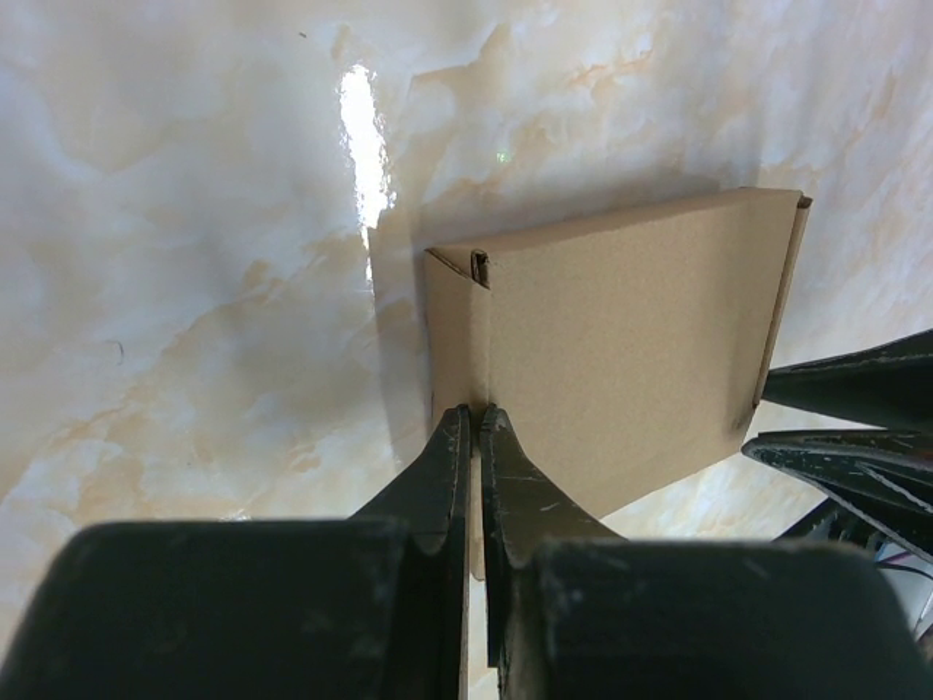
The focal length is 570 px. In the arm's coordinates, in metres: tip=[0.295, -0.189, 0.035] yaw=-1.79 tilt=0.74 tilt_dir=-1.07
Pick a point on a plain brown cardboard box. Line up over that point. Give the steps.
Plain brown cardboard box: pixel (620, 328)
Where the gripper would land: (437, 393)
Gap right in the picture: about 0.045 m
Gap up in the picture: about 0.019 m
Picture right, in the arm's axes = (cos(yaw), sin(yaw)) = (cos(-1.79), sin(-1.79)) = (-0.217, -0.976)
Picture up, in the arm's axes = (-sin(yaw), cos(yaw)) = (0.976, -0.217)
Move = gap right * picture right + gap up * picture up = 0.045 * (-0.217, -0.976) + 0.019 * (0.976, -0.217) = (0.009, -0.048) m
Target = tip + move = (0.295, -0.189) + (0.009, -0.048) = (0.304, -0.237) m
Distance to move = sqrt(0.009^2 + (-0.048)^2) = 0.049 m
Lined up already (within 0.02 m)? 0.049 >= 0.02, so no
